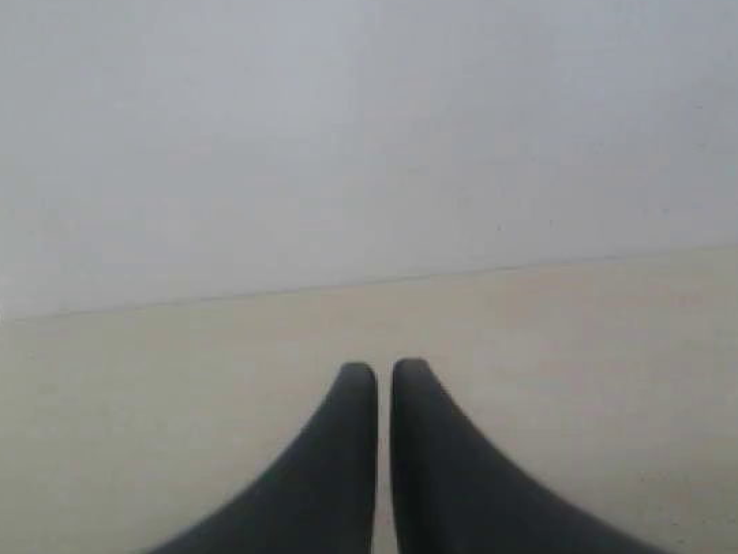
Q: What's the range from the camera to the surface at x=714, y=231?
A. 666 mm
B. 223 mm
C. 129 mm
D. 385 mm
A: A. 666 mm
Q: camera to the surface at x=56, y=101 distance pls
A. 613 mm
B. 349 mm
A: A. 613 mm
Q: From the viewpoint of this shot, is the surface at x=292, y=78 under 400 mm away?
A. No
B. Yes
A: A. No
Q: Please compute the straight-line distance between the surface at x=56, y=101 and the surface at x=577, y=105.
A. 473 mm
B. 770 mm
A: A. 473 mm
